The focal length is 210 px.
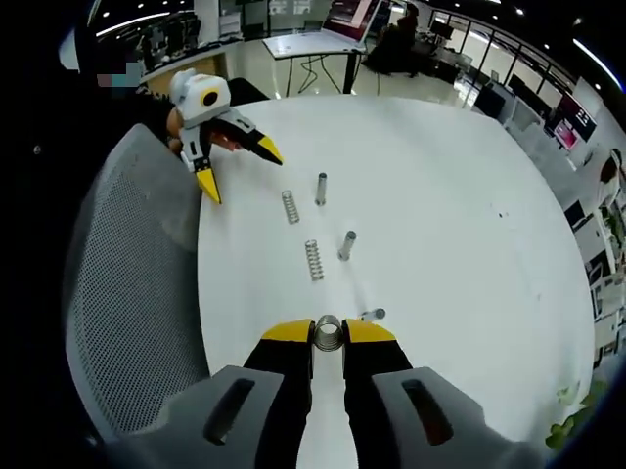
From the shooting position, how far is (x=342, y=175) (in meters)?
0.350

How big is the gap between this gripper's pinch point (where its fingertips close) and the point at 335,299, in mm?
124

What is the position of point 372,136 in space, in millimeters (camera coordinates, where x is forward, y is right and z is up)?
(417, 116, 212)

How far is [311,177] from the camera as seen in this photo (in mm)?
345

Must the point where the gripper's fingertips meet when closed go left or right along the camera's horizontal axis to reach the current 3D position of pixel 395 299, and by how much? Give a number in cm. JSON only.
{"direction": "right", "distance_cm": 9.5}

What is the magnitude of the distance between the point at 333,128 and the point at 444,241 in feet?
1.079

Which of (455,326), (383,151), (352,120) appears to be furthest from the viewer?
(352,120)

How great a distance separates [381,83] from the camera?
2.183 m

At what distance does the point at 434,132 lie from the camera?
460 millimetres

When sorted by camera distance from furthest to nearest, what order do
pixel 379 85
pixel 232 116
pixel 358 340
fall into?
1. pixel 379 85
2. pixel 232 116
3. pixel 358 340

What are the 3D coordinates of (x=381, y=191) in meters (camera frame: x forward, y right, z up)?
(0.338, 0.106, 0.069)

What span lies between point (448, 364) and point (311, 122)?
0.530 metres

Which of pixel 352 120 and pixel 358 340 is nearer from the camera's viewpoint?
pixel 358 340

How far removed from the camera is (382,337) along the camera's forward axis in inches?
3.34

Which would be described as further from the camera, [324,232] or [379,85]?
[379,85]

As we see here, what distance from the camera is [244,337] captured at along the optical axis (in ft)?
0.710

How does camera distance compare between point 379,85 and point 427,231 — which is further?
point 379,85

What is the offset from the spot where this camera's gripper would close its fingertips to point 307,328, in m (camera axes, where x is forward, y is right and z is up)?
(-0.026, -0.010, 0.011)

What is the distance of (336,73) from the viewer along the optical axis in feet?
6.758

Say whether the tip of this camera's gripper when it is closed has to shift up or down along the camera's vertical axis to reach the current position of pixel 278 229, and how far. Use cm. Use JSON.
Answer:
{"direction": "up", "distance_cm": 6.5}

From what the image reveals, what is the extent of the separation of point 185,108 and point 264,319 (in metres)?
0.287

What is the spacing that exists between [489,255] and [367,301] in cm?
26.0

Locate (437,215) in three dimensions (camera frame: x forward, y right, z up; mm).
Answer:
(320, 206, 28)

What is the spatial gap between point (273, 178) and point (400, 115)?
0.409 meters

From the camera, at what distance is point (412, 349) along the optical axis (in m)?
0.215

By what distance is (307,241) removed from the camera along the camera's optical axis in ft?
0.925

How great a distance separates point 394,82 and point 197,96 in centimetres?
313.7
